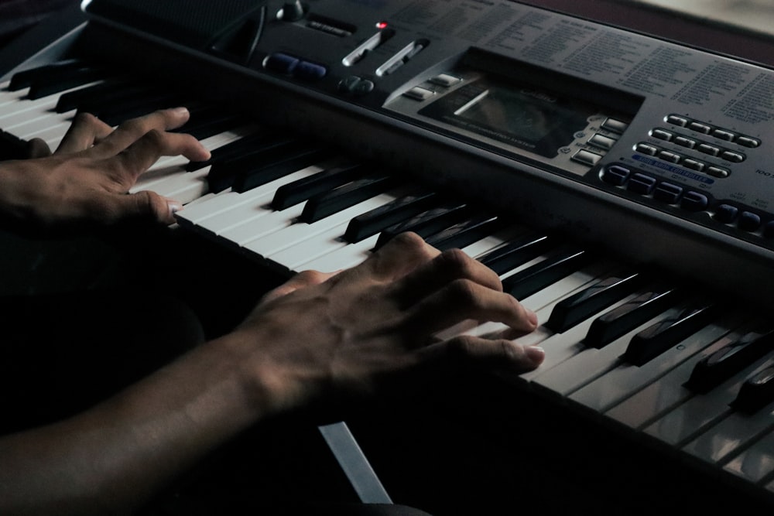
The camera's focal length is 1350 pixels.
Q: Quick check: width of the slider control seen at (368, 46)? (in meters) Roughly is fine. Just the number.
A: 0.01
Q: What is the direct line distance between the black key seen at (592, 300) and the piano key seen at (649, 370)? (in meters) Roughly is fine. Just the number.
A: 0.07
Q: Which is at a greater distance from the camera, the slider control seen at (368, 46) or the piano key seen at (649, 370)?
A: slider control
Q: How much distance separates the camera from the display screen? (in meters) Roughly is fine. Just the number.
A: 0.95
